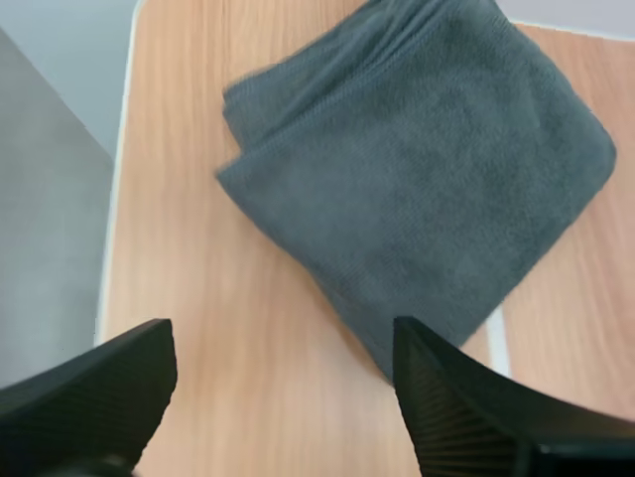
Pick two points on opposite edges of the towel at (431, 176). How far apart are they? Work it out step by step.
True size ≈ 20.3 cm
Opposite edges: (314, 42), (521, 278)
Size in pixels = √((521 - 314)² + (278 - 42)²) = 314 px
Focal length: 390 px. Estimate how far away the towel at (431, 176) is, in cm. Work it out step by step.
Depth = focal length × true size / size in pixels = 390 × 20.3 / 314 = 25.2 cm
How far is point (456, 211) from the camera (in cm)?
24.1
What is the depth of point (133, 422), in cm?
9.5
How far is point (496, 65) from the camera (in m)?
0.26
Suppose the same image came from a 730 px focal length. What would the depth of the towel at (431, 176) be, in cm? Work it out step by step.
Depth = focal length × true size / size in pixels = 730 × 20.3 / 314 = 47.2 cm
